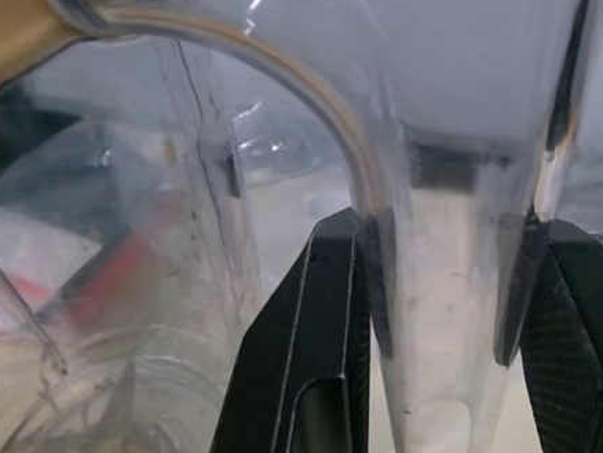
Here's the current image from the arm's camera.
The surface at (544, 325) is how far from the surface at (501, 292)? Use inches. Around 0.3 in.
The surface at (581, 322) is how far from the surface at (561, 302)? Use inches. Around 0.2 in.
The surface at (594, 249) is how far from the surface at (304, 293)? Use inches. Around 1.6 in.
the depth at the surface at (304, 293)? Use inches. Around 2.7 in.
please estimate depth for the surface at (544, 325)
Use inches. Around 2.8 in.
